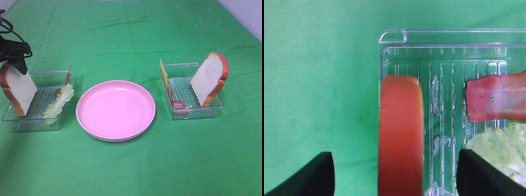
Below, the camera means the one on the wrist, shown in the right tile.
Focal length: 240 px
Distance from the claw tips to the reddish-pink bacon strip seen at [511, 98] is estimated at 148 millimetres.
